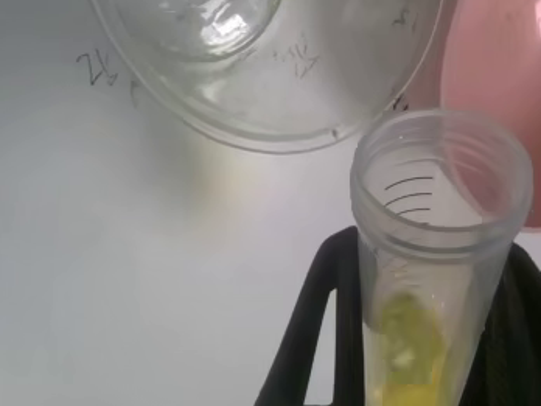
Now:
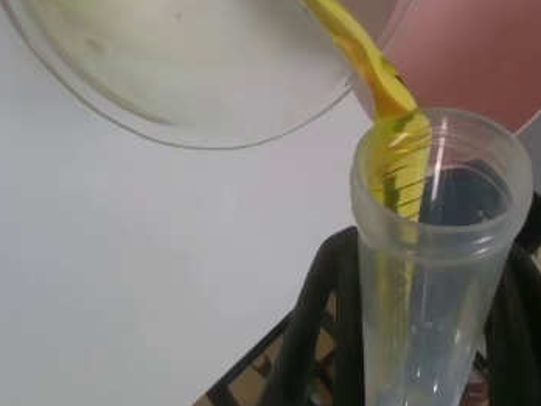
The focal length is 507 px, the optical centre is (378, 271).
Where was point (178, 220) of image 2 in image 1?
[286, 301]
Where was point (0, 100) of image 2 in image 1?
[146, 187]
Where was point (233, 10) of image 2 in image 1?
[329, 110]
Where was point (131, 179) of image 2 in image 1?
[245, 259]
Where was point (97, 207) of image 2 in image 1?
[216, 284]
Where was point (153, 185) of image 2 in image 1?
[264, 266]
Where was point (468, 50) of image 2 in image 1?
out of view
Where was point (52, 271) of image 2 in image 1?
[176, 343]
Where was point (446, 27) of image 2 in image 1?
[530, 111]
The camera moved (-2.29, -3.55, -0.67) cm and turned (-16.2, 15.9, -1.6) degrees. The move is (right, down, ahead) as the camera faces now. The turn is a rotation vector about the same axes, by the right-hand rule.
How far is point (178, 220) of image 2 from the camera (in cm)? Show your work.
In image 1: (286, 301)
Lens distortion: small
Without the rotation = (286, 301) rotated by (16.2, -15.9, 1.6) degrees = (124, 145)
Parallax in y = 145 − 220 = -75 px
Pixels from centre = 145 − 271 = -126 px
Depth = (focal length × move down − pixels from centre × move ahead) / parallax = (507 × (-3.55) − (-126) × (-0.67)) / (-75) = (-1799.85 − 84.42) / (-75) = -1884.27 / (-75) = 25.1 cm
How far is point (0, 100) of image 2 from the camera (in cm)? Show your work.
In image 1: (146, 187)
Lens distortion: too large to triangulate
Depth ≈ 16.6 cm
